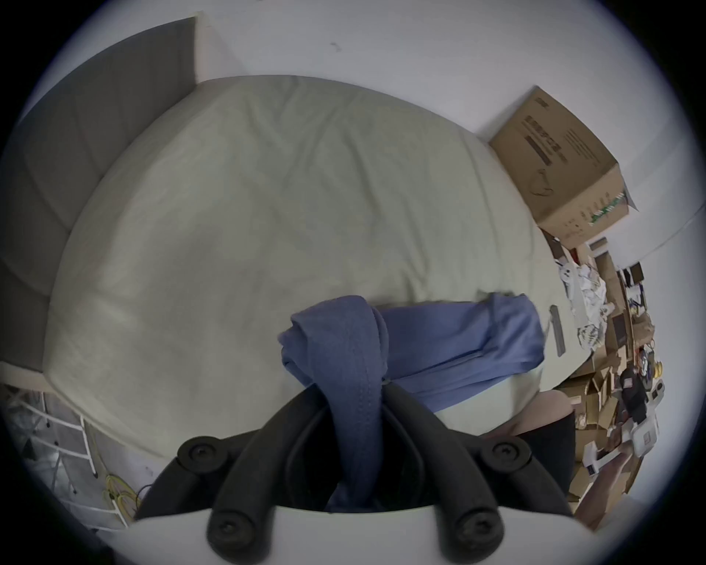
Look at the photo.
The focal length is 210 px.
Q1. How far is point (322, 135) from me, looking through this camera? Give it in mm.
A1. 418 mm

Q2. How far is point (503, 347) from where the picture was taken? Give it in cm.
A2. 29.8 cm

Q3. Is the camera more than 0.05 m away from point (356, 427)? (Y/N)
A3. Y

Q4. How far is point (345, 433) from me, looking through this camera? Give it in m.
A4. 0.074 m

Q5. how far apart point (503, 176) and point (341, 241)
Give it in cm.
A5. 87.5 cm

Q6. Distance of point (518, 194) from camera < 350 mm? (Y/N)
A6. N

